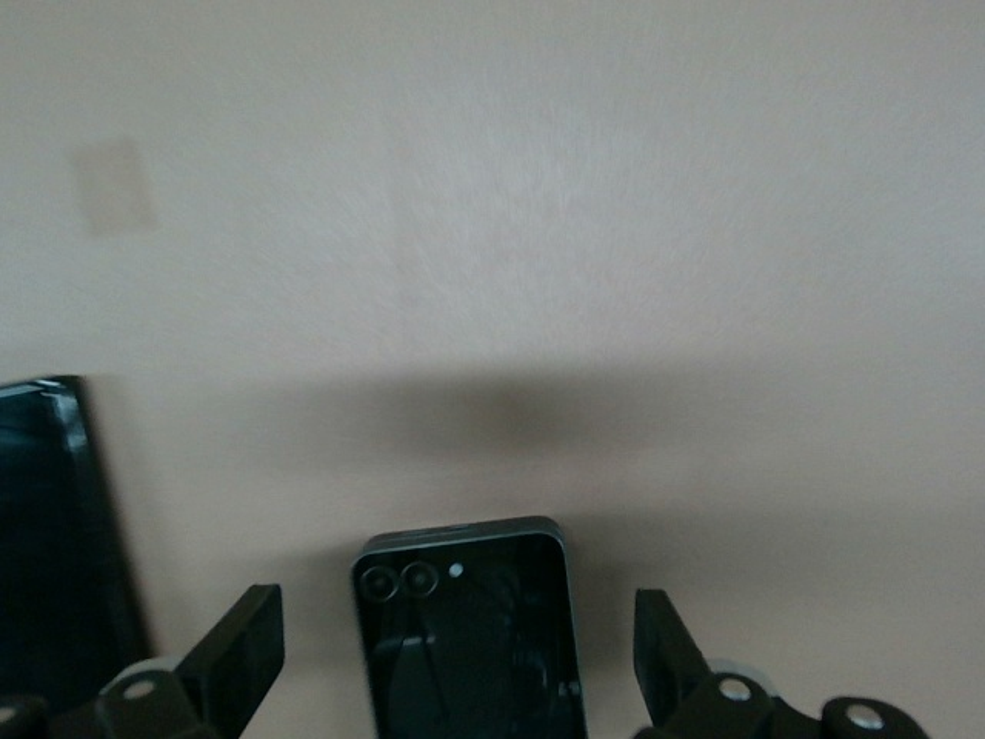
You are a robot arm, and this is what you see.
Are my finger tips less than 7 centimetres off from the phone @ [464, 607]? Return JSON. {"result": true}
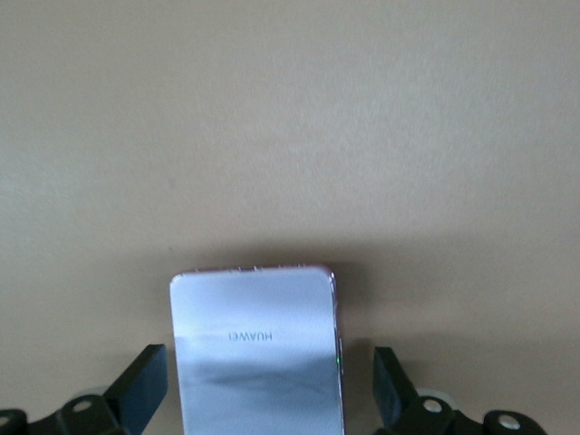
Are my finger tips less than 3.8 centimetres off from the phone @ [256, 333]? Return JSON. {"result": true}
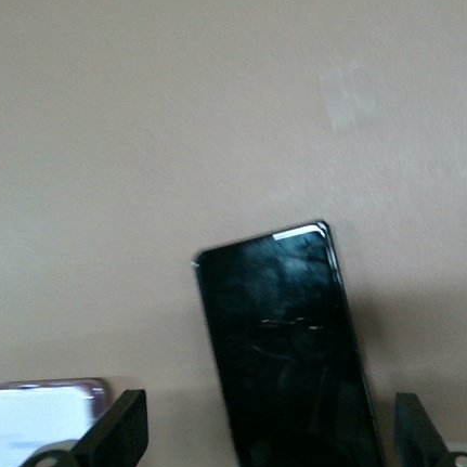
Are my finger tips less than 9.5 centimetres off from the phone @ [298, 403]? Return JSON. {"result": true}
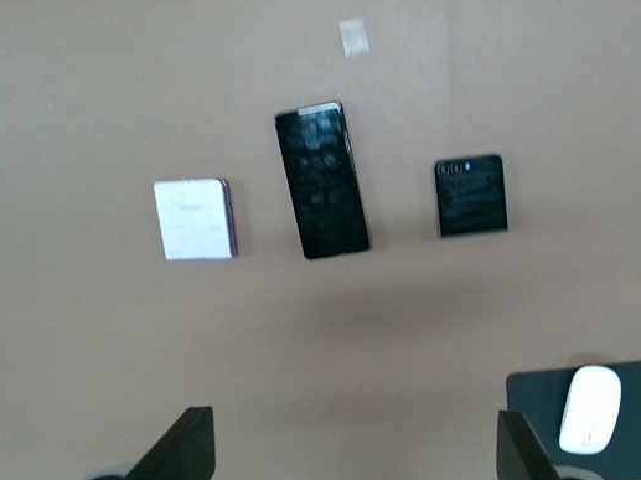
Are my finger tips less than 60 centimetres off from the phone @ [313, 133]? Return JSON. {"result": true}
